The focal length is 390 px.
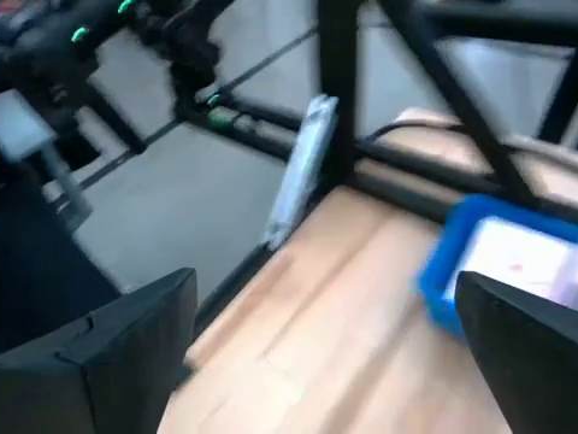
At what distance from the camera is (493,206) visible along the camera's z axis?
1.116ft

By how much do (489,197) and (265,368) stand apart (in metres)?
0.250

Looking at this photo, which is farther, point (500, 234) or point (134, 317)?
point (500, 234)

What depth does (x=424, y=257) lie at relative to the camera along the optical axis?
0.381 metres

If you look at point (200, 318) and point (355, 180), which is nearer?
point (200, 318)

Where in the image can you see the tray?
(449, 271)

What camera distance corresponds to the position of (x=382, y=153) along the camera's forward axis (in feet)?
1.534

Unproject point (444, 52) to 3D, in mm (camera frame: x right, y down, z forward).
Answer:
(125, -132, 314)

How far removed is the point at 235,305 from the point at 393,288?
0.147 meters

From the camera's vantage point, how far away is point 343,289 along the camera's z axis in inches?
14.37

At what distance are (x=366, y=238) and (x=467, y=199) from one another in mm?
105

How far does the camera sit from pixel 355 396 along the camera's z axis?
29.8 centimetres

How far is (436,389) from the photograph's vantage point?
29.4 cm

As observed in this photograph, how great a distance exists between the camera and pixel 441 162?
0.452m

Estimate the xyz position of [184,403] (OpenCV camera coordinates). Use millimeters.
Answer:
(-82, 147, 308)

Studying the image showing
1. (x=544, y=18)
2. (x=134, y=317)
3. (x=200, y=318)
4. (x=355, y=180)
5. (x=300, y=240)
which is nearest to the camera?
(x=134, y=317)

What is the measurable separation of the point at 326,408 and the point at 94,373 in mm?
268

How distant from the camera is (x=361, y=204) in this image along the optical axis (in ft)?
1.454
